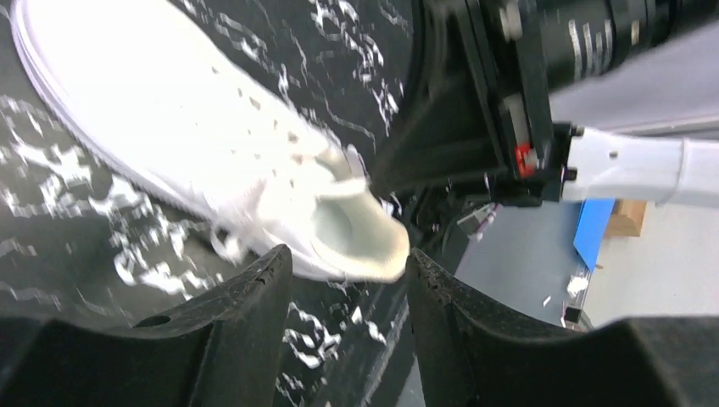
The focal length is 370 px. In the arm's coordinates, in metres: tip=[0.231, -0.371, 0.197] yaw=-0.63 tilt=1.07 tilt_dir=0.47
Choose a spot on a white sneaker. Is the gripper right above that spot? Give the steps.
White sneaker: at (153, 99)
Where the gripper would land: (201, 232)
Gap right in the image ≈ -0.048 m
Gap up in the image ≈ 0.081 m
Image right, in the arm's axes = (cos(yaw), sin(yaw)) = (cos(-0.63), sin(-0.63)) = (0.808, -0.589)
Image up, in the arm's axes = (-sin(yaw), cos(yaw)) = (0.589, 0.808)
Move = gap right · image right + gap up · image up = -0.048 · (0.808, -0.589) + 0.081 · (0.589, 0.808) = (0.009, 0.094) m
Goal = tip + move = (0.231, -0.371) + (0.009, 0.094) = (0.240, -0.277) m
Length of the move = √(0.009² + 0.094²) = 0.094 m
Lined up (within 0.02 m)? 0.094 ≥ 0.02, so no
